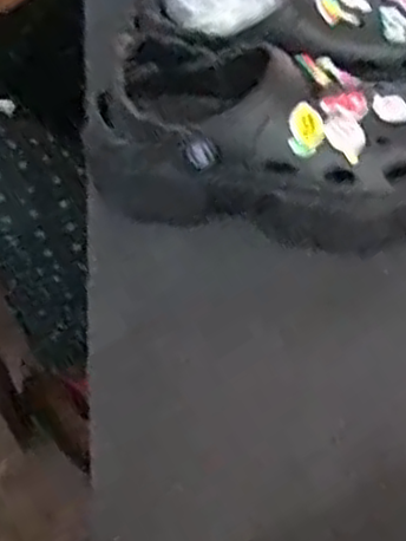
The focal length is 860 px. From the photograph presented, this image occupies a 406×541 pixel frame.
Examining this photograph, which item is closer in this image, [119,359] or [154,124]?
[154,124]

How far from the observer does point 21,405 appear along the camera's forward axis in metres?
1.257

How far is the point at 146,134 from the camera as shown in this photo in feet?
1.803

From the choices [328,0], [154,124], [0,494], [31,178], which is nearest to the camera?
[154,124]

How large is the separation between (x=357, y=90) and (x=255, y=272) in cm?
13.7

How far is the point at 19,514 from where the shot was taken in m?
1.275

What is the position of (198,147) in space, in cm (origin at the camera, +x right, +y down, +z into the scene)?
(-0.3, -7.7, 53.4)

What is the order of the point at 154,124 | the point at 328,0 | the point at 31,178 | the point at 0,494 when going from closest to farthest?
the point at 154,124, the point at 328,0, the point at 31,178, the point at 0,494

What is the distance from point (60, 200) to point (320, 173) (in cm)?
39.4

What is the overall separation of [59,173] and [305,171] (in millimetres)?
397

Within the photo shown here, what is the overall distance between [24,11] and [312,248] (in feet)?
1.469

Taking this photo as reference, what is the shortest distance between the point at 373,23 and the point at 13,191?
425mm

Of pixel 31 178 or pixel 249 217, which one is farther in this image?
pixel 31 178

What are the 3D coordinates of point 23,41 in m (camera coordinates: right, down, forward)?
(-0.182, -0.232, 0.865)

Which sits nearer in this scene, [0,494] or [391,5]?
[391,5]

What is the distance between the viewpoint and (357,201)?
1.796 ft

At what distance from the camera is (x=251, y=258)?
1.888ft

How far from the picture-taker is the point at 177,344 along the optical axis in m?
0.593

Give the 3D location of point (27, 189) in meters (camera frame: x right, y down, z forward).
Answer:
(-0.178, -0.082, 0.871)

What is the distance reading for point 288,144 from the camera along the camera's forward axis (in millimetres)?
524

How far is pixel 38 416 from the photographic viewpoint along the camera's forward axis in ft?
4.126

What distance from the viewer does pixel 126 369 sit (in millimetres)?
597

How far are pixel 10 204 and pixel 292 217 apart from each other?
0.409 m
